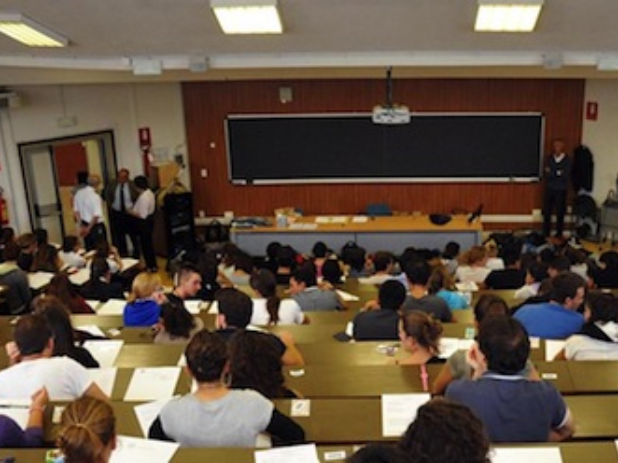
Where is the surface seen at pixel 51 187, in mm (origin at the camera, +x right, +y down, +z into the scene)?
(-3375, -580, 10335)

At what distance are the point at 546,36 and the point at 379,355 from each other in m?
3.21

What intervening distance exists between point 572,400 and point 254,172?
846cm

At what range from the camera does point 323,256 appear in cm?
808

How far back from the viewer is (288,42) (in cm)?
619

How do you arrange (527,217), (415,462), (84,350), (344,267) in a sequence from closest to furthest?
(415,462)
(84,350)
(344,267)
(527,217)

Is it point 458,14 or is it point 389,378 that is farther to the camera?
point 458,14

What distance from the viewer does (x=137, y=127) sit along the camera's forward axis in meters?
10.9

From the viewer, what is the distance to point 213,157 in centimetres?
1129

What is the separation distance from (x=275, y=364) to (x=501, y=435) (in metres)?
0.99

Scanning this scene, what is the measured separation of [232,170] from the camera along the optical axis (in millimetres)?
11255

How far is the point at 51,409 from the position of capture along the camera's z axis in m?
3.35

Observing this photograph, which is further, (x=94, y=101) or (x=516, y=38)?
(x=94, y=101)

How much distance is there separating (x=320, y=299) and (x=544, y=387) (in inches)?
110

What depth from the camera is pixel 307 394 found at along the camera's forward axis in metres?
3.55

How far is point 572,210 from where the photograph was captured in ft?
35.5

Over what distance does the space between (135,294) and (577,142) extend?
7.74 m

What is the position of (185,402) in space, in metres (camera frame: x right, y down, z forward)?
(-0.47, 0.66, 2.97)

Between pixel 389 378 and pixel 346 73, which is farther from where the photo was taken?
pixel 346 73

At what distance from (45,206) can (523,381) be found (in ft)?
28.3

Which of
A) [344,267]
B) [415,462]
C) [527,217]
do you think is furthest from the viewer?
[527,217]

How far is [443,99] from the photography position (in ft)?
35.1

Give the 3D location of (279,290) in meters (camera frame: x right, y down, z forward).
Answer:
(-0.26, 0.52, 6.69)
